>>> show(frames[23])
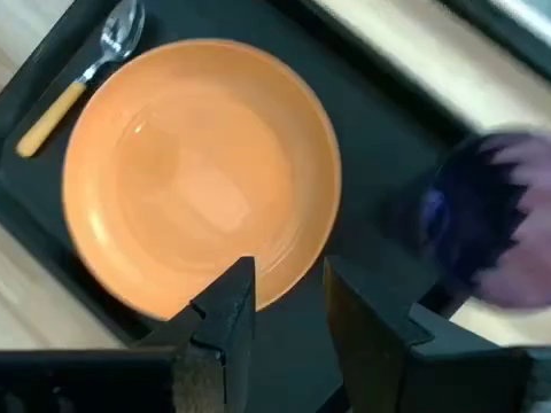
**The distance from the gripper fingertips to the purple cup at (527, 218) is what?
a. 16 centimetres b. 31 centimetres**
a. 16 centimetres

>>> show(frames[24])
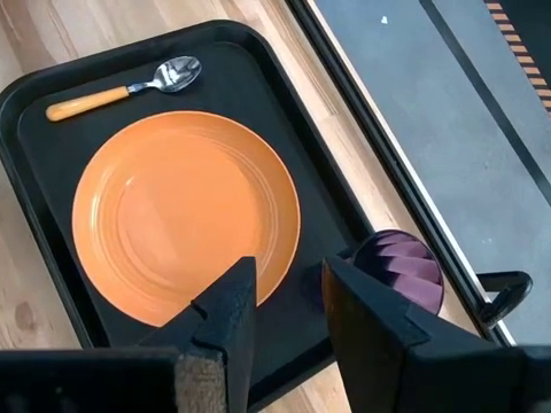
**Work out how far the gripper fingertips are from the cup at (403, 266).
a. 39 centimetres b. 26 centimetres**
b. 26 centimetres

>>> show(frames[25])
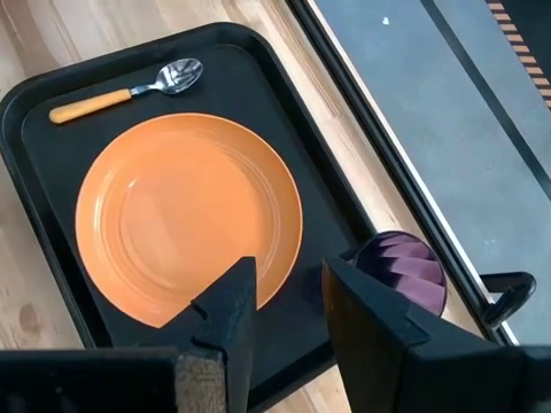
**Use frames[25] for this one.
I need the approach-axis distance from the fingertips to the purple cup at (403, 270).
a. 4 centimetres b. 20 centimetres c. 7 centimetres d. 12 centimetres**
b. 20 centimetres

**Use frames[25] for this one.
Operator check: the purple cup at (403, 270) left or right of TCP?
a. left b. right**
b. right

